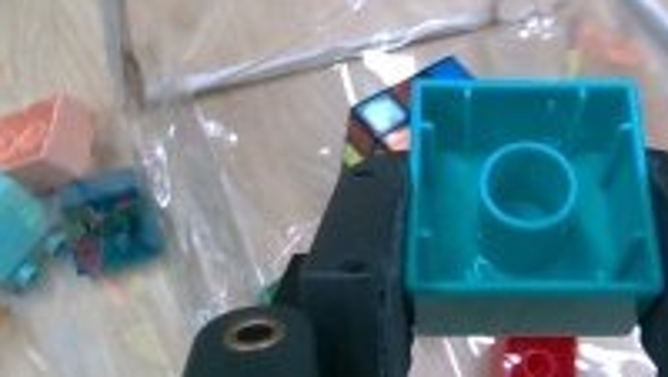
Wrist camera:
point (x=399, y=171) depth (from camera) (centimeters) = 9
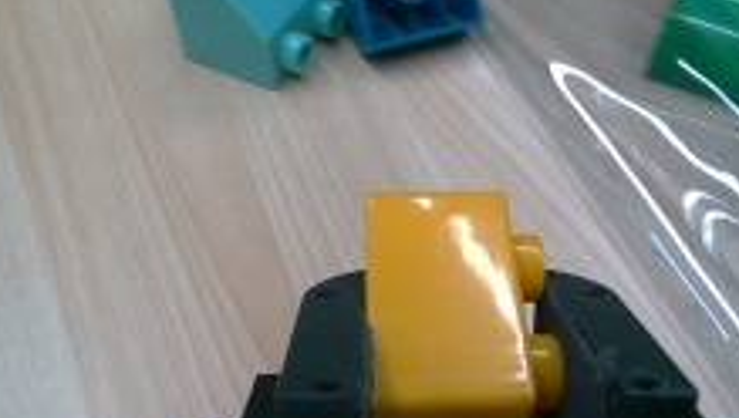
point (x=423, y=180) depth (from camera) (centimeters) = 17
